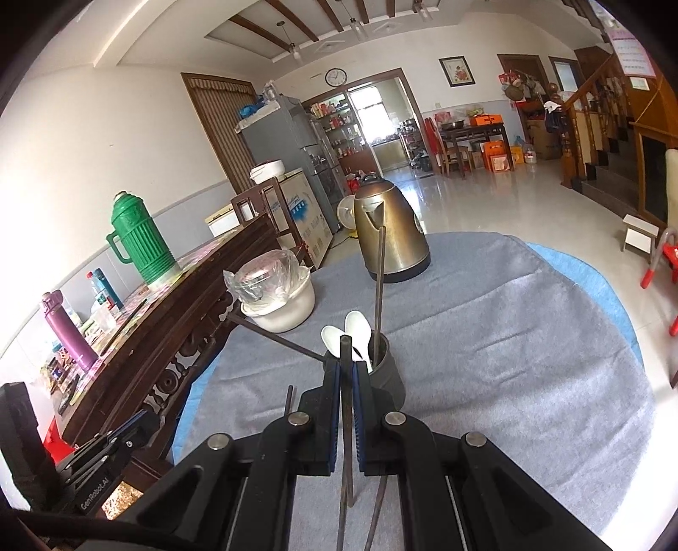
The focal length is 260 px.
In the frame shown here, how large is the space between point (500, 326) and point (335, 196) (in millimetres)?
3012

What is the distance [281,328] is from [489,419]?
43.9 cm

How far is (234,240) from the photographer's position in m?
0.761

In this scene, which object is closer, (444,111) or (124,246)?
(124,246)

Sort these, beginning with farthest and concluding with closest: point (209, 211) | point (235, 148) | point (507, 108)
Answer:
point (507, 108)
point (235, 148)
point (209, 211)

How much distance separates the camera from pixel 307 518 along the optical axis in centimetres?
22.2

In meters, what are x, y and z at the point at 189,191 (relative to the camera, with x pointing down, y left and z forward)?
(-0.866, 1.242, 1.703)

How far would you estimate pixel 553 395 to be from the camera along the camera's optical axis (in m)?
0.221

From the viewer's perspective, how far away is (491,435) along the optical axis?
228 mm

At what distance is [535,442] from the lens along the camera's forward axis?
0.634ft

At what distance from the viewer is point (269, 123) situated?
90.31 inches

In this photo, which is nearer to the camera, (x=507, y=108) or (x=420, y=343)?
(x=420, y=343)

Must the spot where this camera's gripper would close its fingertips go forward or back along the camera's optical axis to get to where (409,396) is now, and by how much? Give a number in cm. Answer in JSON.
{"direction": "forward", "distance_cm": 19.1}

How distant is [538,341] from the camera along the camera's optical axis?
0.291 m

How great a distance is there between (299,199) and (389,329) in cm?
201.4

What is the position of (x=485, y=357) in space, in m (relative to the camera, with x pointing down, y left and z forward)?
(0.081, -0.197, 0.316)

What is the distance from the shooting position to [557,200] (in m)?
1.760

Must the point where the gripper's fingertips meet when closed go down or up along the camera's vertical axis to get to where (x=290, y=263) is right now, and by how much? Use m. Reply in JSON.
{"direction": "up", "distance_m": 0.111}

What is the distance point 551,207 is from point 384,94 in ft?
11.022

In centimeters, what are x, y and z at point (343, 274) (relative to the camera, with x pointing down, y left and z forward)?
(-6.4, 0.1, 68.7)

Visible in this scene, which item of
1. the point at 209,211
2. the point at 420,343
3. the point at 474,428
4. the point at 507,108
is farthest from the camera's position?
the point at 507,108

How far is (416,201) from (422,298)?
9.218 ft

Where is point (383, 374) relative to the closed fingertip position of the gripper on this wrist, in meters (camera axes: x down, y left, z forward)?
(0.044, -0.042, 0.141)

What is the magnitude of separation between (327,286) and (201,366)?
1.259ft

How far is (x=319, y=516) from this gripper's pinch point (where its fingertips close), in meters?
0.234

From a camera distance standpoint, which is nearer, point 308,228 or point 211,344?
point 211,344

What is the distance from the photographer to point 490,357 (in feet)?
1.026
